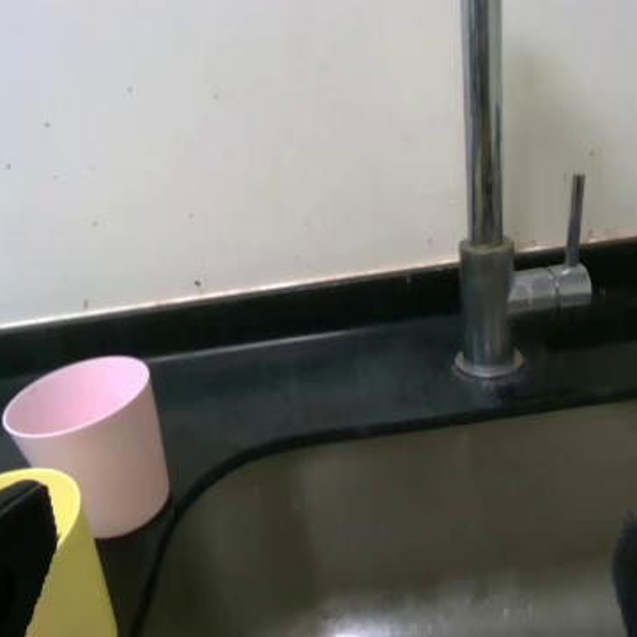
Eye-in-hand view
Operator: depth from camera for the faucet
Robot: About 403 millimetres
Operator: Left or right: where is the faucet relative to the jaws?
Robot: Right
